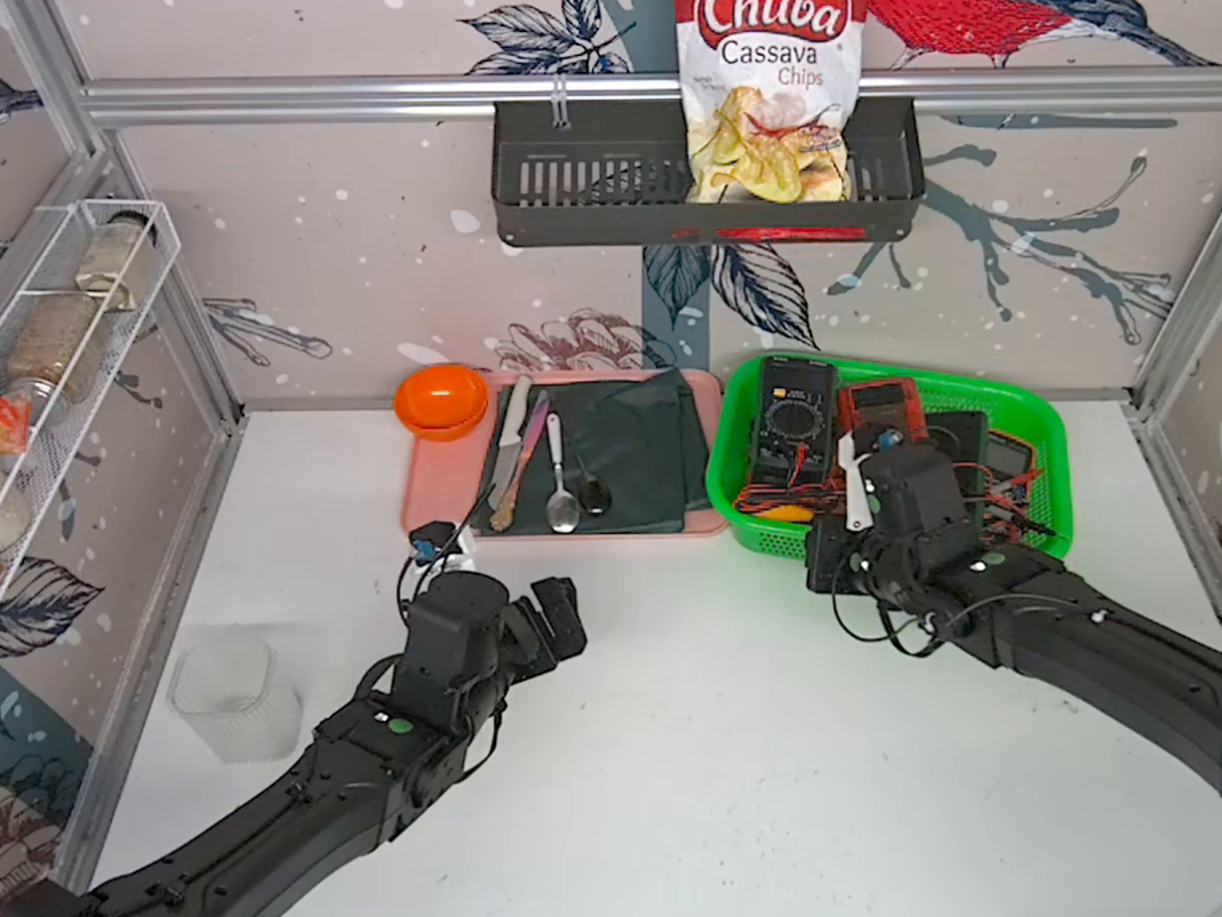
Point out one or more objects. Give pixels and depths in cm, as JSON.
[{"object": "orange bowl", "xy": [435, 403], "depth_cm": 117.9}, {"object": "chuba cassava chips bag", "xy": [766, 27], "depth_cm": 82.9}, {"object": "gold-handled knife", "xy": [503, 515], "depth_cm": 110.6}, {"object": "dark green cloth", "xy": [638, 435], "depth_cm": 118.3}, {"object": "white-handled spoon", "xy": [562, 507], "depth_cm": 112.2}, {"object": "clear plastic cup", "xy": [231, 686], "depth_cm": 90.5}]
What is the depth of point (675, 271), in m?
1.16
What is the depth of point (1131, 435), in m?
1.20
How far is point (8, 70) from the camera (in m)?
0.87
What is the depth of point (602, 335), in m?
1.23
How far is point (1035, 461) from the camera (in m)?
1.07
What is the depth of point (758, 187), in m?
0.88
